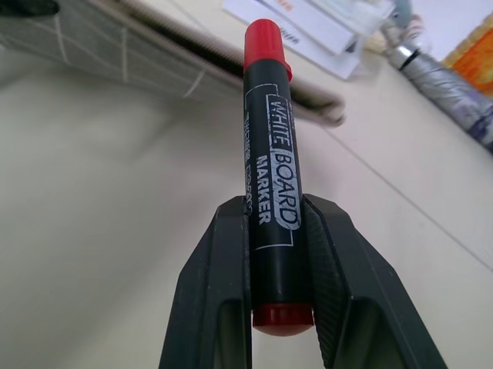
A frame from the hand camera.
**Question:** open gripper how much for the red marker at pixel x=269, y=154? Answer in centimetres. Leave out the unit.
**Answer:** 1.6

